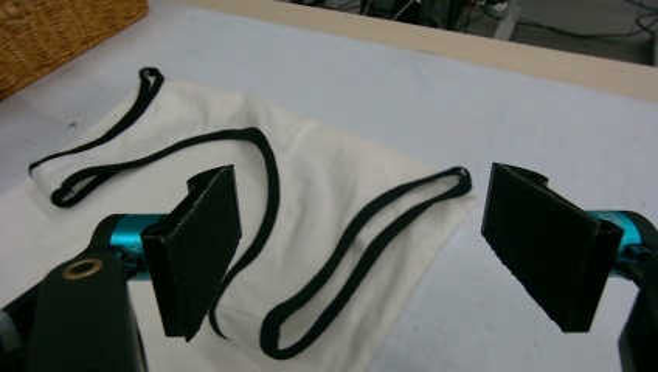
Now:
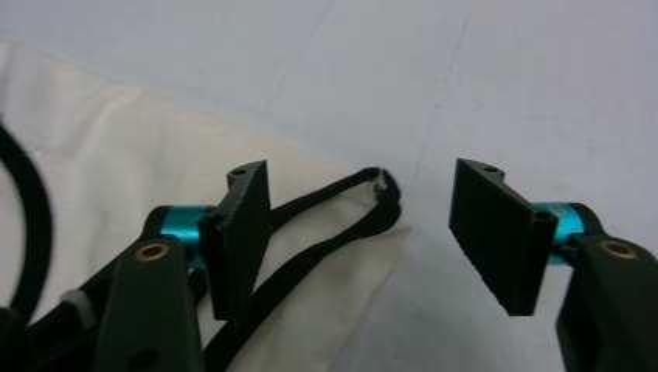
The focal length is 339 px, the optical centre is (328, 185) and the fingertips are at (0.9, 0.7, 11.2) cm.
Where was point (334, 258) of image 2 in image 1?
[431, 208]
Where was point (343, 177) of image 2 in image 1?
[437, 171]
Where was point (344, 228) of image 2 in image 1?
[437, 195]
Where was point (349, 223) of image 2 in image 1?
[440, 193]
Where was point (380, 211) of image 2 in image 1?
[459, 187]
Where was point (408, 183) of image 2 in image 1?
[475, 176]
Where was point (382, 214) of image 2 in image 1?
[460, 188]
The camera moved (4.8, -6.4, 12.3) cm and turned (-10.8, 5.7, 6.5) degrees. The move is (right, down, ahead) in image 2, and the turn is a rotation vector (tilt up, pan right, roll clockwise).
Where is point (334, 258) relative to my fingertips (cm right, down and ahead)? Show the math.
Same point in image 1: (431, 208)
Lens distortion: small
Corrected for the turn = (431, 208) rotated by (10.8, -5.7, -6.5) degrees = (394, 134)
Disparity in y = 134 - 258 = -124 px
Pixels from centre = 134 - 185 = -51 px
Depth = (focal length * move down - pixels from centre * move ahead) / disparity = (339 * (-6.4) - (-51) * 12.3) / (-124) = (-2169.6 - (-627.3)) / (-124) = -1542.3 / (-124) = 12.4 cm
Right of the camera = (x - centre x) * depth / focal length = (334 - 328) * 12.4 / 339 = 0.2 cm
Down from the camera = (y - centre y) * depth / focal length = (258 - 185) * 12.4 / 339 = 2.7 cm
Offset = (right, down, depth) - fingertips = (0.2, 2.7, 12.4) - (0.9, 0.7, 11.2) = (-0.7, 2.0, 1.2) cm
Between the fingers? no
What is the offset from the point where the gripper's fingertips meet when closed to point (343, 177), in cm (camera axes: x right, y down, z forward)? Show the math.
Same point in image 1: (437, 171)
Lens distortion: small
Corrected for the turn = (437, 171) rotated by (10.8, -5.7, -6.5) degrees = (397, 96)
Disparity in y = 96 - 177 = -81 px
Pixels from centre = 96 - 185 = -89 px
Depth = (focal length * move down - pixels from centre * move ahead) / disparity = (339 * (-6.4) - (-89) * 12.3) / (-81) = (-2169.6 - (-1094.7)) / (-81) = -1074.9 / (-81) = 13.3 cm
Right of the camera = (x - centre x) * depth / focal length = (343 - 328) * 13.3 / 339 = 0.6 cm
Down from the camera = (y - centre y) * depth / focal length = (177 - 185) * 13.3 / 339 = -0.3 cm
Offset = (right, down, depth) - fingertips = (0.6, -0.3, 13.3) - (0.9, 0.7, 11.2) = (-0.3, -1.0, 2.1) cm
Between the fingers? no
